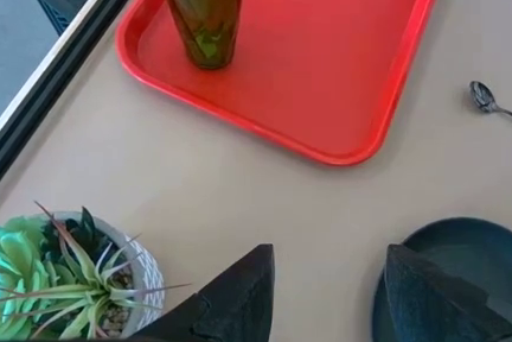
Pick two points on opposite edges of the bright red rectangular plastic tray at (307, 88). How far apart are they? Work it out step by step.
True span ≈ 35.5 cm
Edges: (128, 70), (407, 70)
Span in pixels = 407 - 128 = 279 px
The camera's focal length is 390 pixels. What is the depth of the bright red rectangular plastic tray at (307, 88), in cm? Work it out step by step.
Distance = focal length · true span / span in pixels = 390 · 35.5 / 279 = 49.6 cm
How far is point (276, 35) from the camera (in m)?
0.523
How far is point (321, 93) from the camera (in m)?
0.508
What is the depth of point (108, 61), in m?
0.479
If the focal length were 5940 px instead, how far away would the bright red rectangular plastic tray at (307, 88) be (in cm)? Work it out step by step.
Distance = focal length · true span / span in pixels = 5940 · 35.5 / 279 = 755.8 cm
